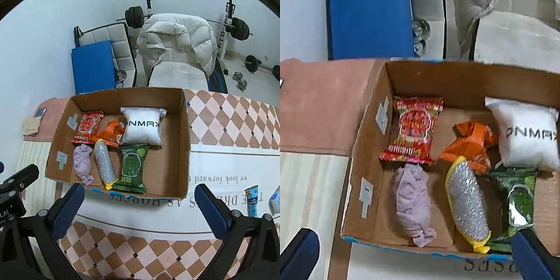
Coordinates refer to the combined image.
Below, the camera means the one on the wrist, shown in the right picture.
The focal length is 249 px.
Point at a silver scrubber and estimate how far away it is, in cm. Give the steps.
Position in the image: (467, 202)
Edge pixels: (456, 160), (479, 253)
Size in pixels = √((479 − 456)² + (253 − 160)²) = 96 px
Physical size ≈ 12.4 cm
Depth = focal length × physical size / size in pixels = 249 × 12.4 / 96 = 32.2 cm
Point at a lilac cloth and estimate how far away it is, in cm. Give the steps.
Position in the image: (414, 204)
Edge pixels: (396, 207), (430, 203)
Size in pixels = √((430 − 396)² + (207 − 203)²) = 34 px
Physical size ≈ 4.5 cm
Depth = focal length × physical size / size in pixels = 249 × 4.5 / 34 = 33.0 cm
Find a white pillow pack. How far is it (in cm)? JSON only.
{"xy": [527, 137], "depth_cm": 31.7}
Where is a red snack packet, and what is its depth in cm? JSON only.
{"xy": [412, 136], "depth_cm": 35.7}
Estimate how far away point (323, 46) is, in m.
0.784
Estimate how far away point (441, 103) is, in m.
0.396
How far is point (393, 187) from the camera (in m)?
0.342
